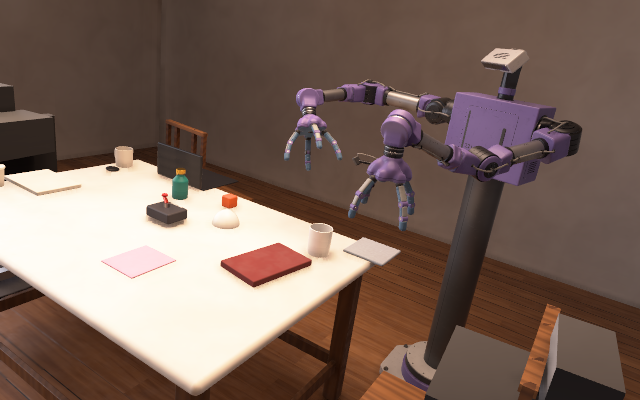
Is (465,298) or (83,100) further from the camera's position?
(83,100)

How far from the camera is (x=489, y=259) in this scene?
388.1 centimetres

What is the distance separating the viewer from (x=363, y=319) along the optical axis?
9.146ft

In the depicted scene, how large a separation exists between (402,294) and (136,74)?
4010 mm

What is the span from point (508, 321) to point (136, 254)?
237.6 cm

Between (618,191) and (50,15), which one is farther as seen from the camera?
(50,15)

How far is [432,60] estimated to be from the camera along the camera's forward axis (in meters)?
3.820

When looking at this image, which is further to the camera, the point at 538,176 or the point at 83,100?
the point at 83,100

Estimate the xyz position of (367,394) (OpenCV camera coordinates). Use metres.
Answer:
(0.159, 0.651, 1.556)

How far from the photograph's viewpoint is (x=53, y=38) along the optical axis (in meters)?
4.450

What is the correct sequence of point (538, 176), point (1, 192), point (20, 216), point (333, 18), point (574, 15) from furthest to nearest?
point (333, 18) → point (538, 176) → point (574, 15) → point (1, 192) → point (20, 216)

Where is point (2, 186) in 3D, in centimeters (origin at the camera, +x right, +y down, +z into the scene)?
(-138.7, -5.9, 203.2)

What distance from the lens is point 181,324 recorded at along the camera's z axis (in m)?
1.284

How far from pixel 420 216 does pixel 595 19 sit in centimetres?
196.2

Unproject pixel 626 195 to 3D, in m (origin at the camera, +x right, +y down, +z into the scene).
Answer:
(2.169, -0.032, 3.291)

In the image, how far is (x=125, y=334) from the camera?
1.215 m

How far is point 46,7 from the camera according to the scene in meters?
4.321

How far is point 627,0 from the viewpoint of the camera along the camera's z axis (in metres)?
3.058

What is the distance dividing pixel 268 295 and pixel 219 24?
4.177m

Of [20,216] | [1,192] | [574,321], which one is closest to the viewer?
[574,321]

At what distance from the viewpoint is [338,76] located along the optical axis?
4312mm

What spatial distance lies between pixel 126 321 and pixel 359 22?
3510 mm

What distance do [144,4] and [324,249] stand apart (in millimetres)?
4558
